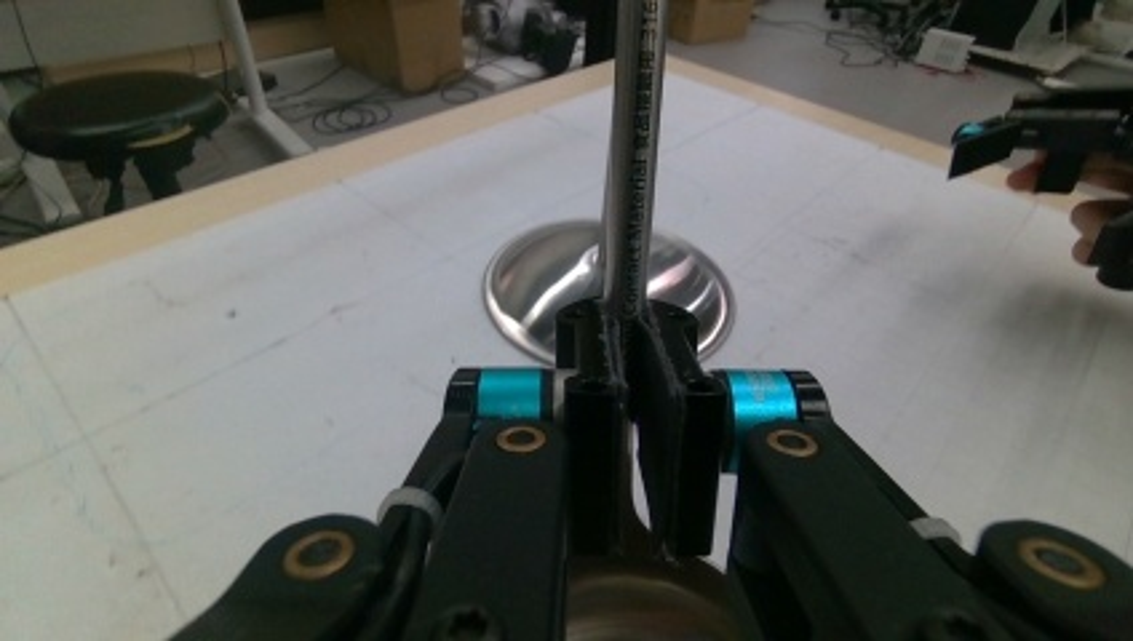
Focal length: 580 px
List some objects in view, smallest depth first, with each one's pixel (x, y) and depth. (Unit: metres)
shiny metal bowl: [530, 279], 0.343 m
black round stool: [150, 118], 0.949 m
white power adapter: [941, 49], 2.693 m

